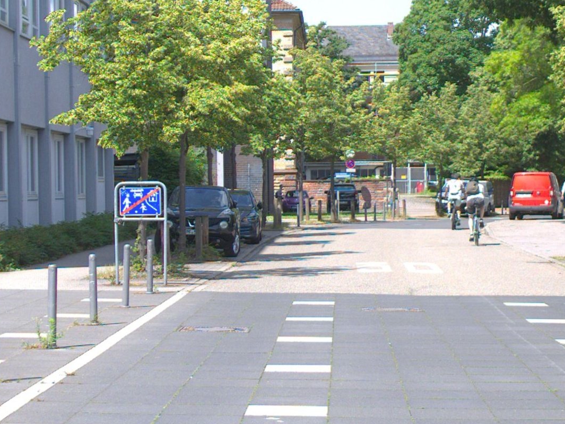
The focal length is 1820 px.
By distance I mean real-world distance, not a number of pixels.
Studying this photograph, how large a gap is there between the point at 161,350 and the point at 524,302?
920 centimetres

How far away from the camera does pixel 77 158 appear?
178ft

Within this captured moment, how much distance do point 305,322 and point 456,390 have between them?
6979mm

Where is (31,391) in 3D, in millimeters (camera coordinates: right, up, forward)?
(-1906, -1352, 13745)

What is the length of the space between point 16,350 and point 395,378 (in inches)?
157

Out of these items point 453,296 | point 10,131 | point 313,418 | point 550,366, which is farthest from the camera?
point 10,131

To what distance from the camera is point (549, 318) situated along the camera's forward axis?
861 inches

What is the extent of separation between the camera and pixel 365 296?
85.7 ft

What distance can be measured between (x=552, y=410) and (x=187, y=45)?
17.4 m

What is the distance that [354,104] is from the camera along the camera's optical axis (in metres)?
69.8

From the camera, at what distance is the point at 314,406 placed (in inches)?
513

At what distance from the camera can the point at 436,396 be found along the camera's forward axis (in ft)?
45.5

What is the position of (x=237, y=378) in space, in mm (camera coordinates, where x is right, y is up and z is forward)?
(-368, -1366, 15055)

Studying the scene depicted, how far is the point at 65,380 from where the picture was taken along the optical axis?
1465 centimetres

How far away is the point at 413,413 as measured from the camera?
41.8 ft

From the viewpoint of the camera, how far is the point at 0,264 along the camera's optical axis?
31.6 metres

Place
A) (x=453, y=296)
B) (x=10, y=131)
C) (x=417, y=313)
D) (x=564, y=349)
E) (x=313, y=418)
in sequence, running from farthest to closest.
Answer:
(x=10, y=131), (x=453, y=296), (x=417, y=313), (x=564, y=349), (x=313, y=418)

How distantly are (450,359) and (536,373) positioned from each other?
1437 mm

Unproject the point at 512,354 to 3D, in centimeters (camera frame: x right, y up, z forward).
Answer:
(218, -134, 1728)

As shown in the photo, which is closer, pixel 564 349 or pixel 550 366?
pixel 550 366

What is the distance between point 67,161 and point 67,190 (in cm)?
79

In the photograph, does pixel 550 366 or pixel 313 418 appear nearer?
pixel 313 418
